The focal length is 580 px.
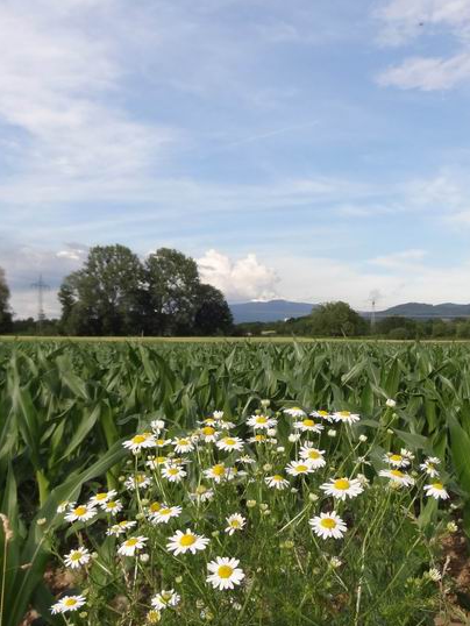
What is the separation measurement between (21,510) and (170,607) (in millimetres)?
2591

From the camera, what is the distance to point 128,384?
17.1 feet

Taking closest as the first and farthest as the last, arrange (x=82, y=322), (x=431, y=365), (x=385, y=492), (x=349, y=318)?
(x=385, y=492) → (x=431, y=365) → (x=349, y=318) → (x=82, y=322)

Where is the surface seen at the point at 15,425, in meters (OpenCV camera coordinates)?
(-1.32, 0.69, 3.57)

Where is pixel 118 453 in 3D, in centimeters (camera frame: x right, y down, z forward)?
(-58, 71, 289)

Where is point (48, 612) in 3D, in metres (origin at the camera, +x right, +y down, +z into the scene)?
(-0.67, 1.08, 2.05)

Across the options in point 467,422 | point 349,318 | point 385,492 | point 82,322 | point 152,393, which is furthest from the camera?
point 82,322

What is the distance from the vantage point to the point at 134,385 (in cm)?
456

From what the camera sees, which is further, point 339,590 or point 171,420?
point 171,420

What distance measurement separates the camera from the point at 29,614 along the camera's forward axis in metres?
3.02

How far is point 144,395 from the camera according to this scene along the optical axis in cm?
466

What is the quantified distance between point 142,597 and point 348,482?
5.14 feet

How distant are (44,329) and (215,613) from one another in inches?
2940

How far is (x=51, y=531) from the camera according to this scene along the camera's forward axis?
2.26 metres

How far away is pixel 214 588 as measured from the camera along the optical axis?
167 cm

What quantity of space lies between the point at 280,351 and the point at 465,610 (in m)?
5.06

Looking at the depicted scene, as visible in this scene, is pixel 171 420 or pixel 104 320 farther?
pixel 104 320

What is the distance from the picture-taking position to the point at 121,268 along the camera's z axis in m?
81.6

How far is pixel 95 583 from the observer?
1.98 m

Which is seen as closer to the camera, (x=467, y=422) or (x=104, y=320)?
(x=467, y=422)

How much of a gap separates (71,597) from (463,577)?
2.30m

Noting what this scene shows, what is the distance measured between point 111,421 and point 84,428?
0.91ft

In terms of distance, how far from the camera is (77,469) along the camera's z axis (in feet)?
12.3
